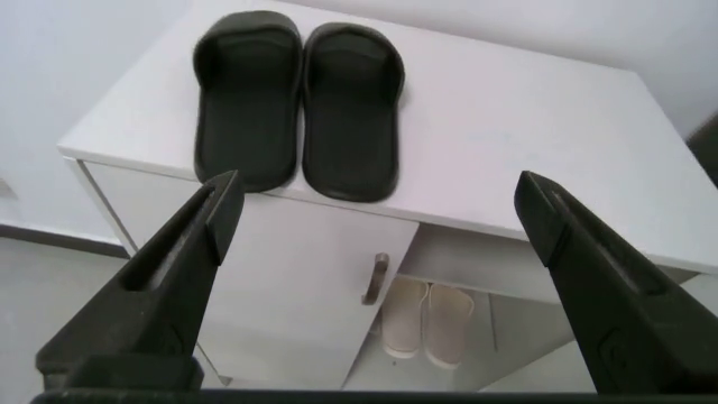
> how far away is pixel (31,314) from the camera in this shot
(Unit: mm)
968 mm
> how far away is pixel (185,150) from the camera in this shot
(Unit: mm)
362 mm
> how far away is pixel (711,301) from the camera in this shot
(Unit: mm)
404 mm
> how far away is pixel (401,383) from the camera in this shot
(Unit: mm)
827 mm
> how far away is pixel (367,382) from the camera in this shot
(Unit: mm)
829 mm
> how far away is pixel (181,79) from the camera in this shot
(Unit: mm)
417 mm
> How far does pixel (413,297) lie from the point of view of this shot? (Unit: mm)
733 mm
